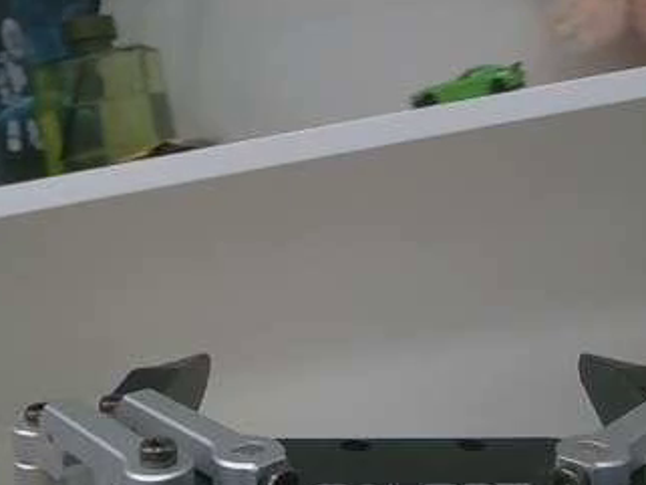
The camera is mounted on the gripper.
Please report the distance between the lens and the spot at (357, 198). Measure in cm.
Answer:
71.4cm.
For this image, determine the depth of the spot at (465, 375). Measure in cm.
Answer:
73.1cm.
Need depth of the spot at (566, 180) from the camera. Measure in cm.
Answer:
70.5cm.
